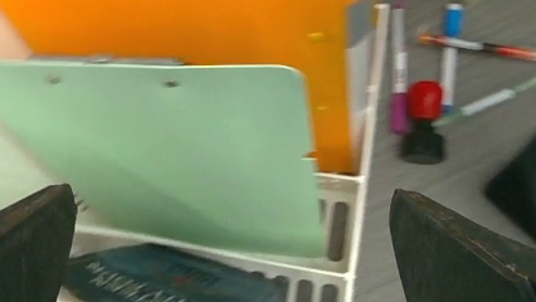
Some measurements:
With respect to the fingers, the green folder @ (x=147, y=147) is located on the left.
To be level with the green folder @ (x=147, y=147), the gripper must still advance 145 mm.
